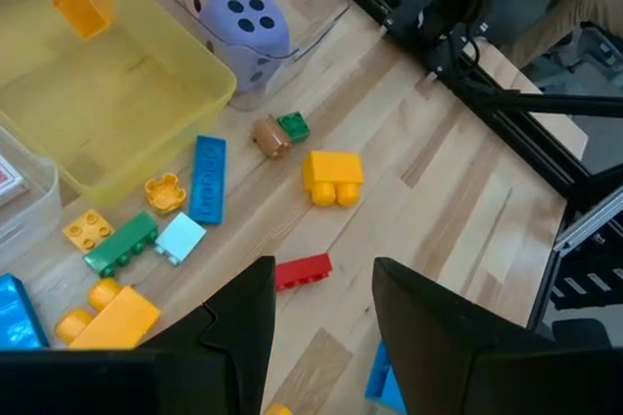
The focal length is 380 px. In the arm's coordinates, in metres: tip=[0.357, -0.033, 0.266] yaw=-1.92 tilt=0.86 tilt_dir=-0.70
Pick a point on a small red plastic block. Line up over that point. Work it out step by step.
Small red plastic block: pixel (301, 271)
Going straight down, the gripper lands at: (196, 353)
Gap right in the picture ~ 0.090 m
Gap up in the picture ~ 0.077 m
Picture right, in the arm's axes = (cos(yaw), sin(yaw)) = (cos(-1.92), sin(-1.92)) = (-0.342, -0.940)
Picture up, in the arm's axes = (-sin(yaw), cos(yaw)) = (0.940, -0.342)
Move = gap right * picture right + gap up * picture up = 0.090 * (-0.342, -0.940) + 0.077 * (0.940, -0.342) = (0.042, -0.111) m
Goal = tip + move = (0.357, -0.033) + (0.042, -0.111) = (0.399, -0.144) m
Length of the move = sqrt(0.042**2 + (-0.111)**2) = 0.119 m
Already lined up (within 0.02 m)? 0.119 >= 0.02, so no
